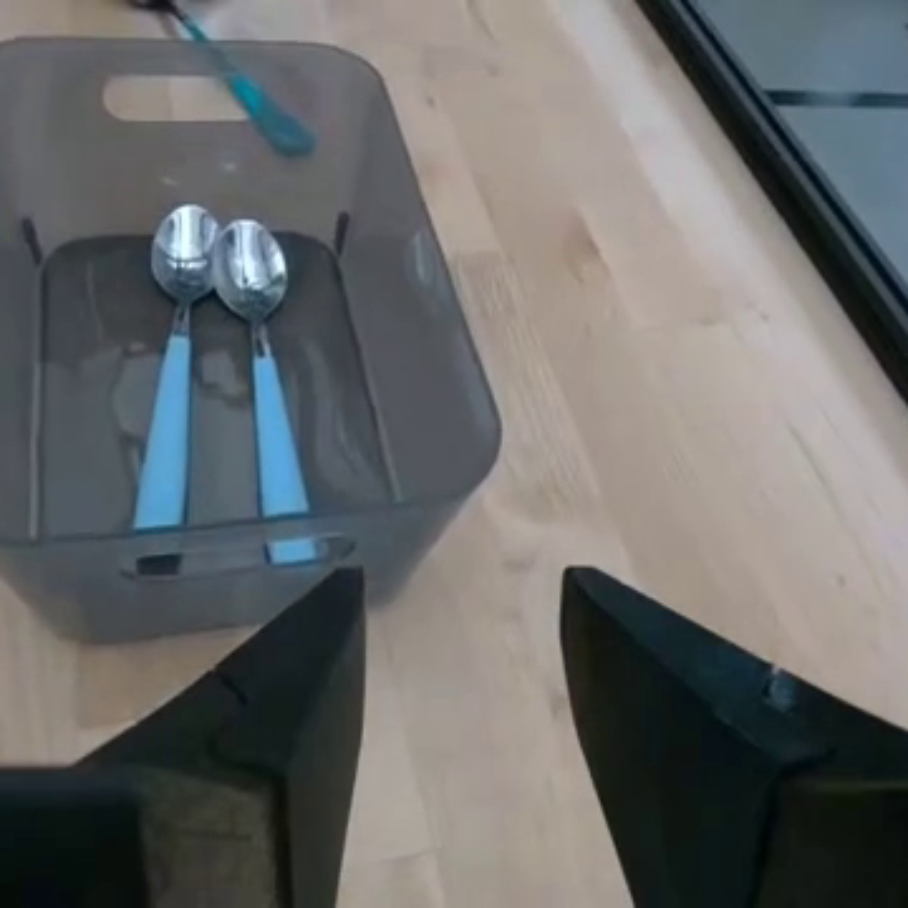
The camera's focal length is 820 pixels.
Pulling the smoky grey plastic bin at <89, 172> toward the side edge of the photo it's closest to: right or left?
A: left
B: right
A
Would cropping away the right half of this picture keep the part of the smoky grey plastic bin at <89, 172> in view?
A: no
B: yes
B
